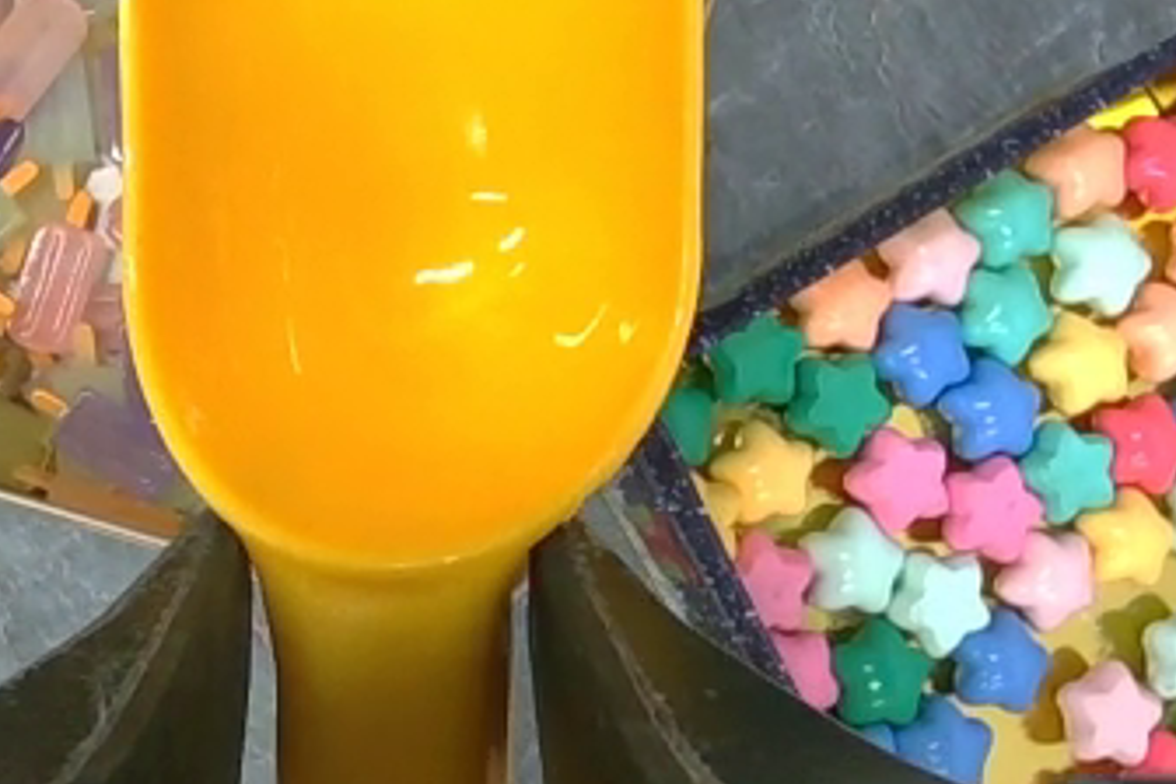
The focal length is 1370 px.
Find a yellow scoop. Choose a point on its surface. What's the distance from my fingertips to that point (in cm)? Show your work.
Where the fingertips would meet: pixel (393, 549), depth: about 14.9 cm
Yellow scoop: pixel (411, 71), depth: about 14.8 cm
Forward = object depth - fingertip depth = 14.8 - 14.9 = -0.1 cm
Right of the fingertips: about 0.2 cm
Down from the fingertips: about -5.2 cm
Distance = sqrt(forward^2 + right^2 + down^2) = sqrt((-0.1)^2 + 0.2^2 + (-5.2)^2) = 5.2 cm
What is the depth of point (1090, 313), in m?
0.33
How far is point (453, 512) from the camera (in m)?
0.13
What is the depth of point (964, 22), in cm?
33.3
